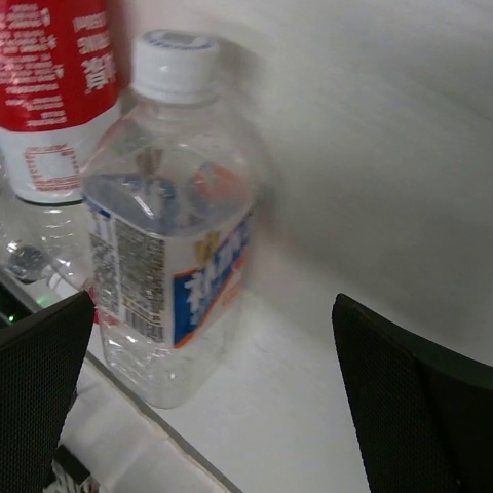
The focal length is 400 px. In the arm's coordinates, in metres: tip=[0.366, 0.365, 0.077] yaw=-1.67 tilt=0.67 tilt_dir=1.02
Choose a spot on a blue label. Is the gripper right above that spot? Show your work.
Blue label: at (200, 288)
Where the gripper would land: (290, 228)
Error right in the image ≈ -0.017 m
Error up in the image ≈ -0.013 m
Image right, in the arm's axes = (cos(yaw), sin(yaw)) = (cos(-1.67), sin(-1.67)) = (-0.099, -0.995)
Image up, in the arm's axes = (-sin(yaw), cos(yaw)) = (0.995, -0.099)
Move = error right × image right + error up × image up = -0.017 × (-0.099, -0.995) + (-0.013) × (0.995, -0.099) = (-0.011, 0.018) m
Goal = tip + move = (0.366, 0.365) + (-0.011, 0.018) = (0.355, 0.383) m
Length of the move = √((-0.011)² + 0.018²) = 0.021 m
Lined up (within 0.02 m)? 0.021 ≥ 0.02, so no
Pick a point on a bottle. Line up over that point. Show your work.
Bottle: at (168, 184)
Where the gripper would land: (290, 228)
Error right in the image ≈ -0.031 m
Error up in the image ≈ 0.032 m
Image right, in the arm's axes = (cos(yaw), sin(yaw)) = (cos(-1.67), sin(-1.67)) = (-0.099, -0.995)
Image up, in the arm's axes = (-sin(yaw), cos(yaw)) = (0.995, -0.099)
Move = error right × image right + error up × image up = -0.031 × (-0.099, -0.995) + 0.032 × (0.995, -0.099) = (0.035, 0.028) m
Goal = tip + move = (0.366, 0.365) + (0.035, 0.028) = (0.401, 0.393) m
Length of the move = √(0.035² + 0.028²) = 0.045 m
Lined up before the move (within 0.02 m)? 0.045 ≥ 0.02, so no
